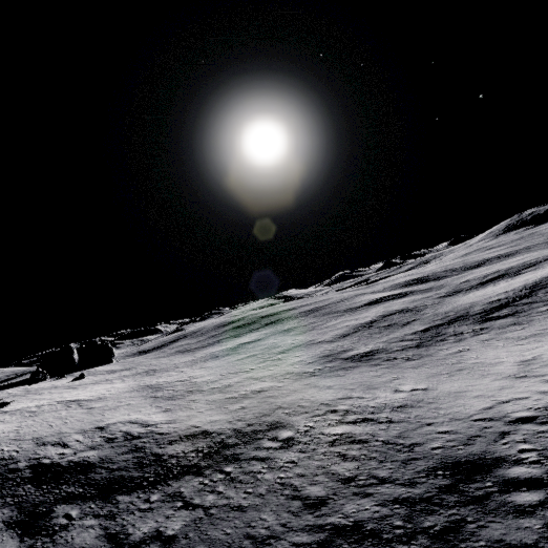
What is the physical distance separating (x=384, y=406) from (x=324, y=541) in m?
10.7

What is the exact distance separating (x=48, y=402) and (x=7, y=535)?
98.2 feet

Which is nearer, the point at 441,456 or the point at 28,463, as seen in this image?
the point at 441,456

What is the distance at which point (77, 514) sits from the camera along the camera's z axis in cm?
1865

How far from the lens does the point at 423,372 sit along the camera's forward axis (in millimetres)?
26489

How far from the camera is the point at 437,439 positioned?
17.1 m

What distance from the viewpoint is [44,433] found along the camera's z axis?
98.0 ft

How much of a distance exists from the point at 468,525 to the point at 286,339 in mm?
48660

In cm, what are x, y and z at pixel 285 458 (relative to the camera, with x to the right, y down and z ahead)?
(58, 1027, 1947)

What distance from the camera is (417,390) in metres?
23.5

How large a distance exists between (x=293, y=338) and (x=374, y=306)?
2057cm

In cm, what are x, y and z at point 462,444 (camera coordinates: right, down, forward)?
(855, 775, 1608)

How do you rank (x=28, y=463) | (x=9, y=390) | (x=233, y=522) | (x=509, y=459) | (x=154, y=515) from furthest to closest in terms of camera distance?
(x=9, y=390) → (x=28, y=463) → (x=154, y=515) → (x=233, y=522) → (x=509, y=459)

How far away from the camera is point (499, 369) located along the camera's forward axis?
75.4 feet

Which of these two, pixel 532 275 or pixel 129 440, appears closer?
pixel 129 440

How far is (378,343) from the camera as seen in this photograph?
39091 millimetres

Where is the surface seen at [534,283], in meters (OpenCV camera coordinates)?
(30.96, 1.16, 41.05)

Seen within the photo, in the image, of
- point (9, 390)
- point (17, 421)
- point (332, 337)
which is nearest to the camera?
point (17, 421)

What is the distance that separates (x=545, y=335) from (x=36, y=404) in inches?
2153

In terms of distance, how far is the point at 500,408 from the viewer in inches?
709

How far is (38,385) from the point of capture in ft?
208

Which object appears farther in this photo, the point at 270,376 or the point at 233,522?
the point at 270,376

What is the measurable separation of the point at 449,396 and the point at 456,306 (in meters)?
27.2
